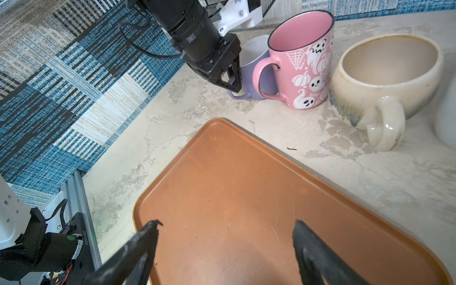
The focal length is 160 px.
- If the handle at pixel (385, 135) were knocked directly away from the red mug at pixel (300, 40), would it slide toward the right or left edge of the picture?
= right
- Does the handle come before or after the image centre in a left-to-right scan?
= after
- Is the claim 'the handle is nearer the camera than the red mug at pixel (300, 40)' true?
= yes
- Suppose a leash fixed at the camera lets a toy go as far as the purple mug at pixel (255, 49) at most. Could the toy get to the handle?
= yes
